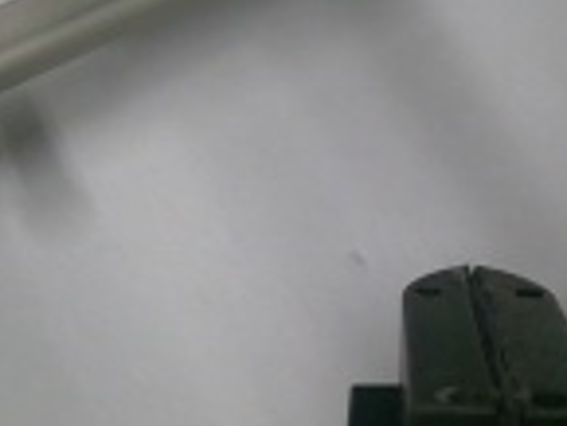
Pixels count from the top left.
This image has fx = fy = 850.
Tell me the distance from the camera to point column 428, row 103. Say it as you would aloud.
five inches
Which of point column 174, row 388 or point column 518, row 338 is the shorter distance from the camera?
point column 518, row 338
Determine whether point column 475, row 353 is positioned at a distance of less than 1 inch from the camera.
no
distance camera point column 5, row 170
Say it as you would aloud.
five inches
Of point column 5, row 1 and point column 510, row 209, which is a longer way from the camera?
point column 5, row 1
What's the as-the-crow-flies distance from point column 510, row 209 to point column 174, row 388? Say it as you would aloud.
two inches
Point column 518, row 338 from point column 5, row 1, distance? Say it as you would aloud.
four inches
